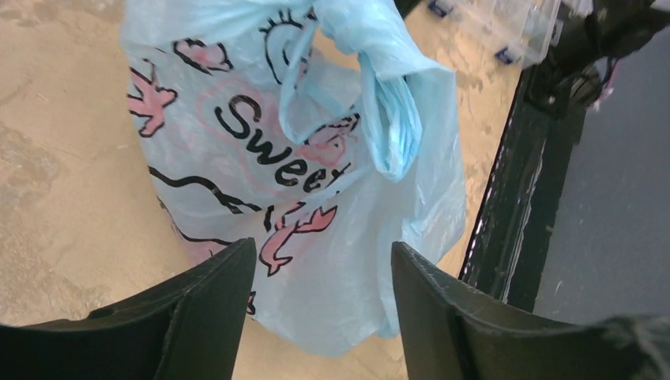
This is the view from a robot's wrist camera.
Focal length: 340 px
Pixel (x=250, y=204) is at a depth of 230 millimeters.
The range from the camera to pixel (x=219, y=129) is 216 millimeters.
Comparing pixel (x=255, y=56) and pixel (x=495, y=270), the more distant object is pixel (x=495, y=270).
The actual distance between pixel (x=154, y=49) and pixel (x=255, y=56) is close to 59 millimeters.
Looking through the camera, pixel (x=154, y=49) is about 197 millimeters away.
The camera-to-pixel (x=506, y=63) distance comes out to 482 millimeters.
